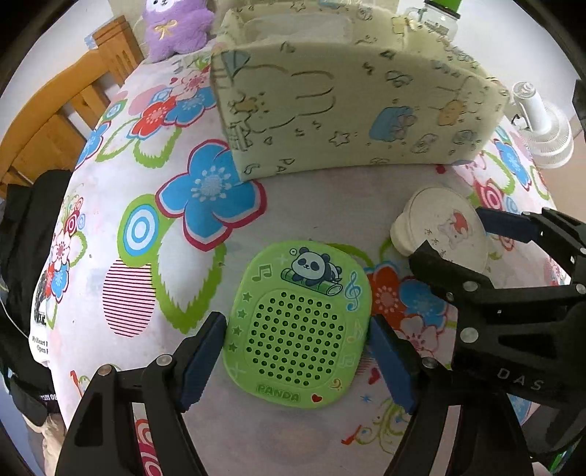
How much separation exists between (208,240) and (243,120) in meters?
0.08

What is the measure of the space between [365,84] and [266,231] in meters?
0.10

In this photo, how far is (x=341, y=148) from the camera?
12.7 centimetres

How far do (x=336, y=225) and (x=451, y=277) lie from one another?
0.08 meters

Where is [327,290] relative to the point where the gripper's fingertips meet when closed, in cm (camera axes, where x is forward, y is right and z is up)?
(-1.4, 1.7, 1.6)

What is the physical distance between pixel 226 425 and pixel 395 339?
0.368 ft

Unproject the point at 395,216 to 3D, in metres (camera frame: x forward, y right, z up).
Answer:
(0.145, 0.070, 0.027)

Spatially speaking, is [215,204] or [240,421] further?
[215,204]

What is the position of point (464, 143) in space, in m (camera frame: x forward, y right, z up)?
(0.122, 0.133, 0.088)

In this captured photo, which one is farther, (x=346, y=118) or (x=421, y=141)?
(x=421, y=141)

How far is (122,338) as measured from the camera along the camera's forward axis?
0.12 meters

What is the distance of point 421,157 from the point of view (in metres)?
0.14

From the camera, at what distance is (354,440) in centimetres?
10.4

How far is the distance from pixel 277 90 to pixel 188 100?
0.591ft

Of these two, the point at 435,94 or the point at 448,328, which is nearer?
the point at 435,94

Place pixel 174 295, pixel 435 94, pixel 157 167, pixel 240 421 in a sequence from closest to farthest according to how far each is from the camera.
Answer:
pixel 435 94, pixel 240 421, pixel 174 295, pixel 157 167

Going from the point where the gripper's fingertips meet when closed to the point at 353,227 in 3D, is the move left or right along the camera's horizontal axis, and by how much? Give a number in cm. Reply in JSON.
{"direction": "right", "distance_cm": 3.8}

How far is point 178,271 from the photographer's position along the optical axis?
0.13 metres

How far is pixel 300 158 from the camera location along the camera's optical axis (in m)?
0.13

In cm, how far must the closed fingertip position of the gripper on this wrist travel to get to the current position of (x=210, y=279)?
5.6

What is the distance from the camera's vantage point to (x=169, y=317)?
0.408 feet

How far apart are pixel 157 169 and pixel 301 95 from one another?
0.459 ft

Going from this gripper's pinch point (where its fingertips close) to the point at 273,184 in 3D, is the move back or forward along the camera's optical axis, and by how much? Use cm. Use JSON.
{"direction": "forward", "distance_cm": 1.9}

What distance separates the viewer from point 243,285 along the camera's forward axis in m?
0.12

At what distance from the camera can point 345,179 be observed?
15.1cm

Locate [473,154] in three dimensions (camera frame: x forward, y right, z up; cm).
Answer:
(13.5, 15.5, 8.8)

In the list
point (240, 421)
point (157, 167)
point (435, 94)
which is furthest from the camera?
point (157, 167)
